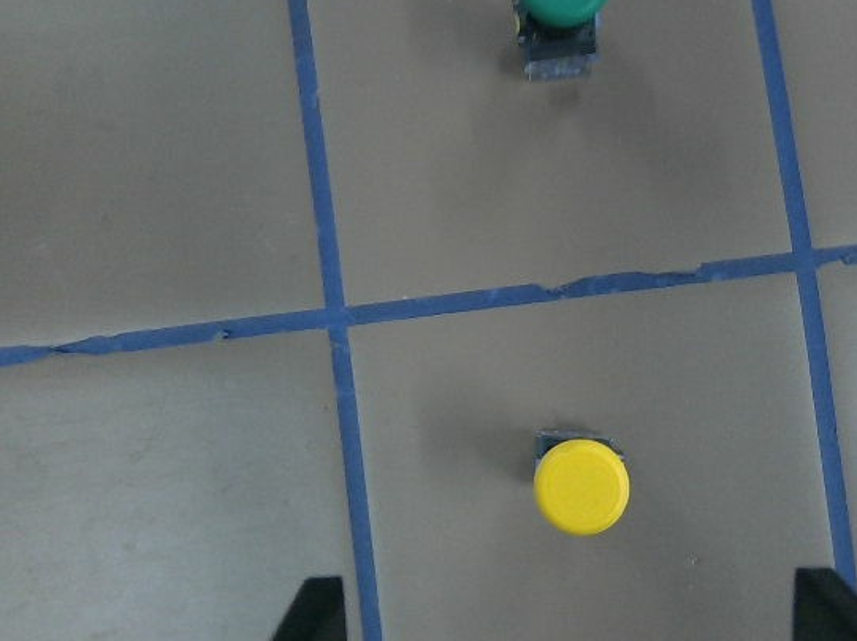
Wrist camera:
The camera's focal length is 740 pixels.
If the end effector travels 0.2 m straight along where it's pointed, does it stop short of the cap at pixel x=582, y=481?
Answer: no
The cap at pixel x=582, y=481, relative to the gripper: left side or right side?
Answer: right
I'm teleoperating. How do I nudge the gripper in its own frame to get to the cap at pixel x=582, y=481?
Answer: 0.017 m to the right / 0.021 m down / 0.135 m forward
